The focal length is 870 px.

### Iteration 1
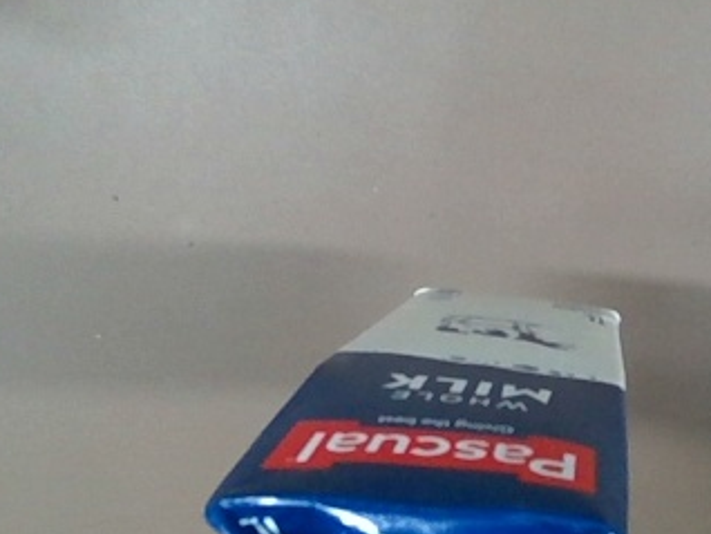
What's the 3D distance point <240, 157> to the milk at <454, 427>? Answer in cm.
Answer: 36.1 cm or so.
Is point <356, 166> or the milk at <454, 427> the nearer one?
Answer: The milk at <454, 427> is nearer.
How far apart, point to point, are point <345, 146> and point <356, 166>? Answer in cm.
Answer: About 1.2 cm apart.

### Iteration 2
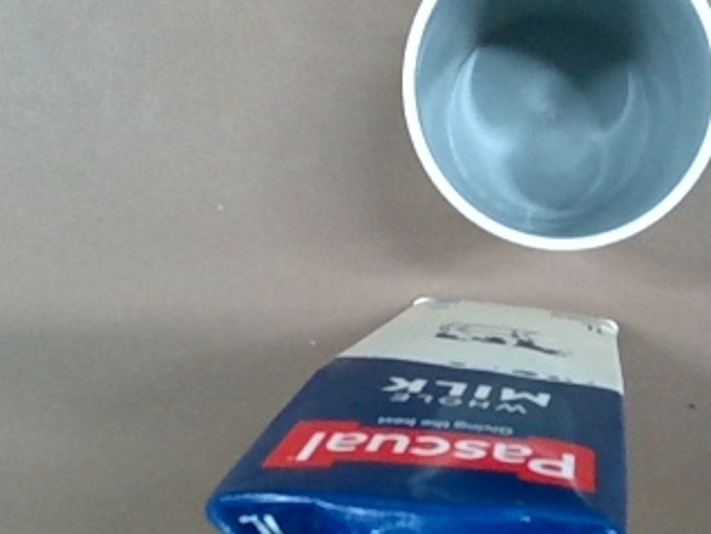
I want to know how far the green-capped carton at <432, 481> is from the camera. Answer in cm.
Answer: It's roughly 13.2 cm from the lens.
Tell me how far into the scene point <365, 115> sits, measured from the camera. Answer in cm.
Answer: Maybe 31.8 cm.
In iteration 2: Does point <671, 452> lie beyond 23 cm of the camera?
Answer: yes
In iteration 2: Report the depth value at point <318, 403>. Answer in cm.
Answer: Looks like 16.3 cm.
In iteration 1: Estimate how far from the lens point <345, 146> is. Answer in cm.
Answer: The camera is 48.2 cm from point <345, 146>.
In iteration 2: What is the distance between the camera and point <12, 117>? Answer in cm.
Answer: Its depth is about 34.3 cm.
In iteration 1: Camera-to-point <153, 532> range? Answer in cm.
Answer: Around 54.8 cm.
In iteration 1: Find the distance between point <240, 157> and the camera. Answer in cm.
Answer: Around 49.4 cm.
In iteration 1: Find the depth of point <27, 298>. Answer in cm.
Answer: The depth is 53.2 cm.
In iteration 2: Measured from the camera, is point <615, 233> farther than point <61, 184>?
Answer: no
